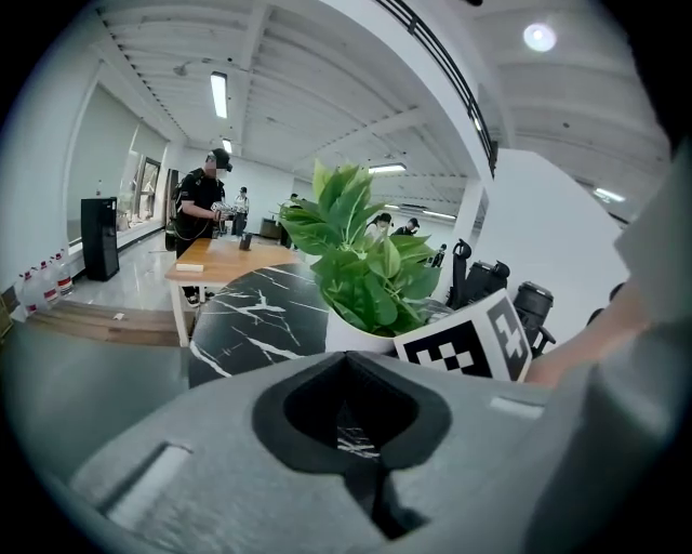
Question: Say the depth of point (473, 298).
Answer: approximately 2.32 m

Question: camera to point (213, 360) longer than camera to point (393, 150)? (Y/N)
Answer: N

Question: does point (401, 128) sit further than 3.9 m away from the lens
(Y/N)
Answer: N

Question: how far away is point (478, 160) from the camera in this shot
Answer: approximately 1.83 m

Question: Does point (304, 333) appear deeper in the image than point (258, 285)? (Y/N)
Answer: N

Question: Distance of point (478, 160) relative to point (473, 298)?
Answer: approximately 2.25 m

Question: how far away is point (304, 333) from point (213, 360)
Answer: approximately 0.15 m

